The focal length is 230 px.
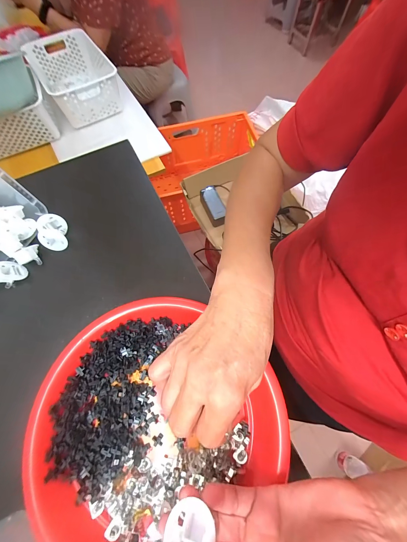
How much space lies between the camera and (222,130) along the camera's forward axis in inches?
45.28

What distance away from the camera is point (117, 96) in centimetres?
71.1

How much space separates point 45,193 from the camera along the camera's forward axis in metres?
0.332

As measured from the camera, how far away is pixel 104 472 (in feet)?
0.683

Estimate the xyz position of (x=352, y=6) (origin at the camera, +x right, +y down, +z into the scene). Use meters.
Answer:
(1.158, -2.057, 1.760)

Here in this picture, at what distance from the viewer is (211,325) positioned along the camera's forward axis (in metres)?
0.179

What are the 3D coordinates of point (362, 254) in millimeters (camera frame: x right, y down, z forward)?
(155, -16, 220)

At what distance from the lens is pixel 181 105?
1437 mm

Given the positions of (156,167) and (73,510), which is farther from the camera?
(156,167)

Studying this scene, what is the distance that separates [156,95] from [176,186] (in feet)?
1.434

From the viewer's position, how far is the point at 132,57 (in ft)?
3.191

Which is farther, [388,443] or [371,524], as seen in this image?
[388,443]

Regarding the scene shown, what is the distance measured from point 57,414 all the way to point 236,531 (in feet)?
0.590

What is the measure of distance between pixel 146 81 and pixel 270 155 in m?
1.080

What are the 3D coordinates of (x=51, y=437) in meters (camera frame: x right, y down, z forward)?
(-0.141, 0.155, 0.211)

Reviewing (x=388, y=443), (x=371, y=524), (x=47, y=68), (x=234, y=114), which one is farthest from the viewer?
(x=234, y=114)

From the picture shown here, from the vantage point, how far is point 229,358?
16.1cm

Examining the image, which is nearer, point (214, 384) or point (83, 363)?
point (214, 384)

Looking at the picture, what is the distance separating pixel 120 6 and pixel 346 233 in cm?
116.7

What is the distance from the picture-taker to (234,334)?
0.169 meters

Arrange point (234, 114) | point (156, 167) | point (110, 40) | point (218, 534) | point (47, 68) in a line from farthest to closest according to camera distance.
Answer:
1. point (234, 114)
2. point (110, 40)
3. point (47, 68)
4. point (156, 167)
5. point (218, 534)

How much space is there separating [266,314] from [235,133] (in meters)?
1.256

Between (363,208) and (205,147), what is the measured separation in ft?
3.932
